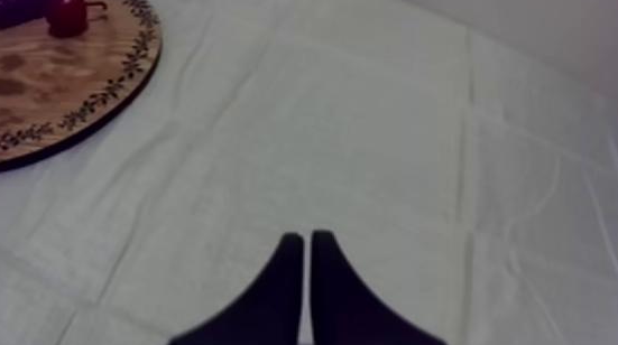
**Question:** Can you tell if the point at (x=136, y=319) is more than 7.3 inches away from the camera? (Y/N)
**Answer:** Y

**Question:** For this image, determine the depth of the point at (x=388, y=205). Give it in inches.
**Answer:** 13.6 inches

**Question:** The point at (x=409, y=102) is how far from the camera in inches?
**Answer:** 17.2 inches

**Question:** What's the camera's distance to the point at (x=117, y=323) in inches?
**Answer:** 9.4 inches

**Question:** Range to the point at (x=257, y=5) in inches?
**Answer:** 19.6 inches

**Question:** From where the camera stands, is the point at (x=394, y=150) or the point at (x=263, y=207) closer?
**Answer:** the point at (x=263, y=207)

